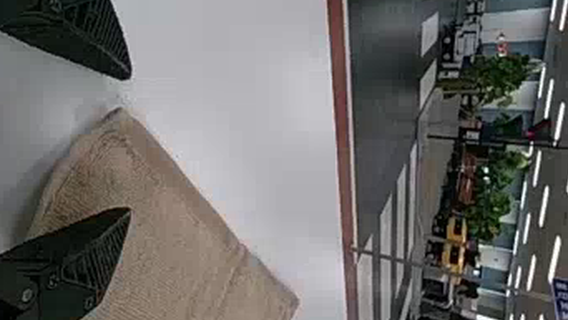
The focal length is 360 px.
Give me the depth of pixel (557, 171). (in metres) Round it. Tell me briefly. Depth: 8.9 m.
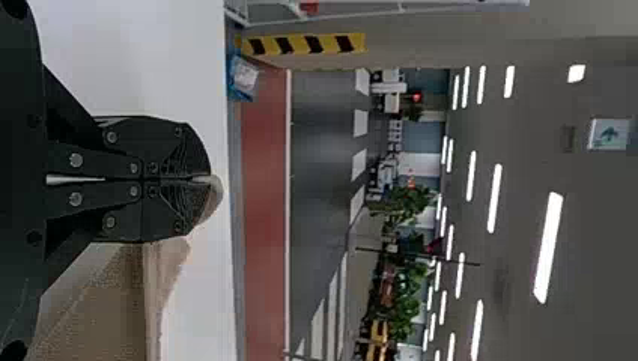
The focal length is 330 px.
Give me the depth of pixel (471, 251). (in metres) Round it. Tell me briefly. Depth: 7.5 m.
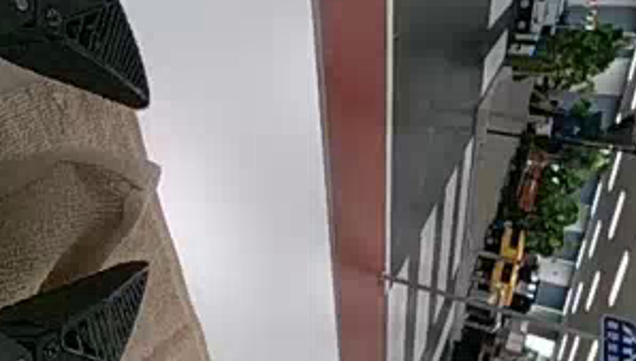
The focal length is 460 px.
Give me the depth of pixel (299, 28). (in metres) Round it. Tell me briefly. Depth: 0.4 m.
